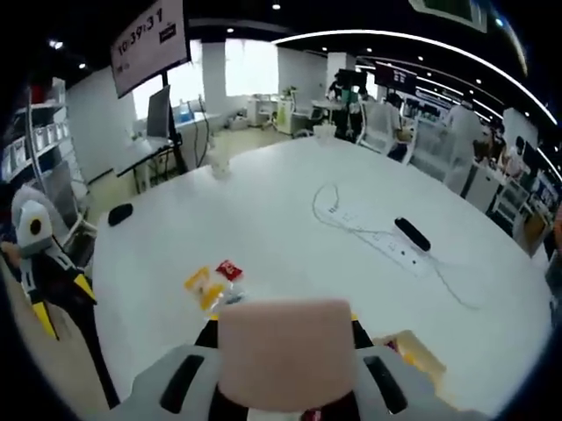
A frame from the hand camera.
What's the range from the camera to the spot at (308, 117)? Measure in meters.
Approximately 3.183m

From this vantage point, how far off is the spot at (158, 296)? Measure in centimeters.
Approximately 25.2cm

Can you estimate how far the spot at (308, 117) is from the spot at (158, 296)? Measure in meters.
Approximately 3.636m

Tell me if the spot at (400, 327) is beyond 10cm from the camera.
Yes

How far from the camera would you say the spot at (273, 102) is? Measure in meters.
Approximately 3.738m

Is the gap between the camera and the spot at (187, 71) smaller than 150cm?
No

